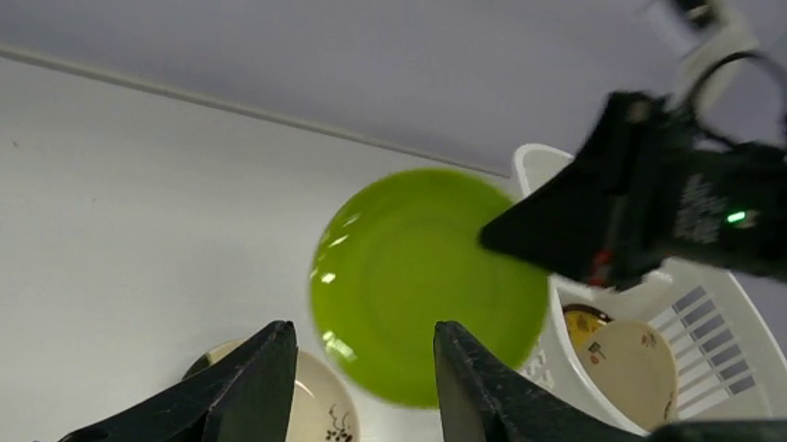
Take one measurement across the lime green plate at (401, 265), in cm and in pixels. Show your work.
True size ≈ 11.7 cm
Opposite edges: (320, 334), (491, 253)
Apparent size = sqrt((491 - 320)^2 + (334 - 253)^2) = 189 px
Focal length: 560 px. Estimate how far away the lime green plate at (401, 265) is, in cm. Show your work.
Distance = focal length * true size / apparent size = 560 * 11.7 / 189 = 34.7 cm
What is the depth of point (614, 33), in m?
0.76
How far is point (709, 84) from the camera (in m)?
0.28
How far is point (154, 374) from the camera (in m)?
0.43
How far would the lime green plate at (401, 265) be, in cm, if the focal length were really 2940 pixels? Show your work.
Distance = focal length * true size / apparent size = 2940 * 11.7 / 189 = 182.0 cm
